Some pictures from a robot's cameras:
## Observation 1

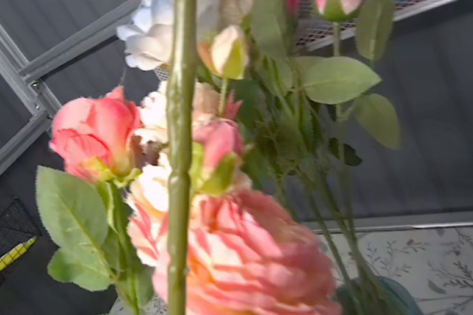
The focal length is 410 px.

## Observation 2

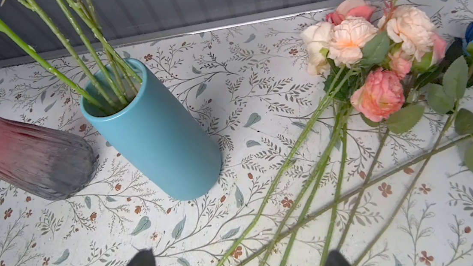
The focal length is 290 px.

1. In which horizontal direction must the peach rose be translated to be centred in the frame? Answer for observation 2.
Left
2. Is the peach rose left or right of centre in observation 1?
Left
